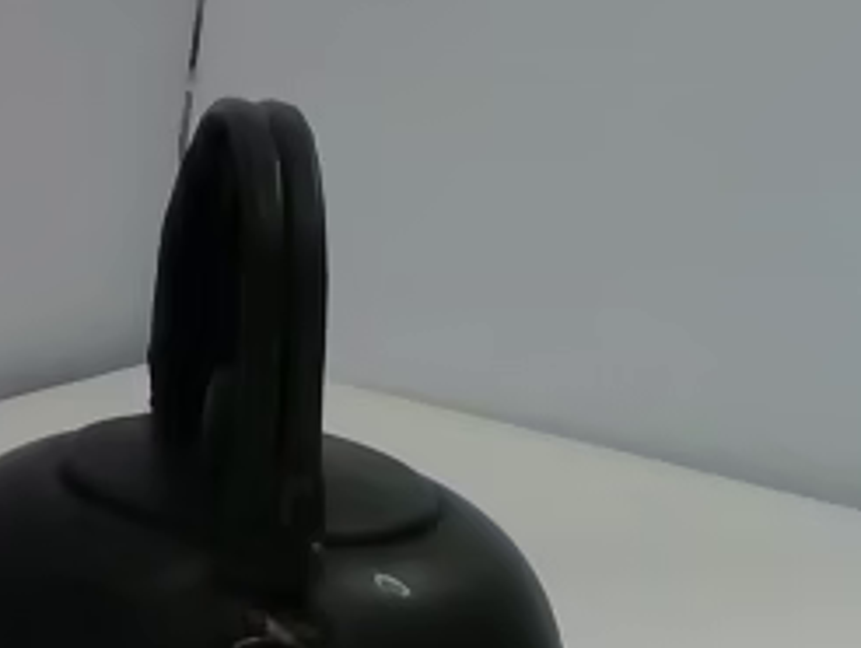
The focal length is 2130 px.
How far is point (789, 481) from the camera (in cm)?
81.1
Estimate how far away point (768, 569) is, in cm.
70.6
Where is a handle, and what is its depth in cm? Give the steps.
Position in the image: (243, 236)
Opposite edges: (230, 578), (244, 102)
Apparent size = sqrt((244 - 230)^2 + (578 - 102)^2) = 476 px
True size ≈ 8.4 cm
Depth = focal length * true size / apparent size = 2130 * 8.4 / 476 = 37.6 cm
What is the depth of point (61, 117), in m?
0.79
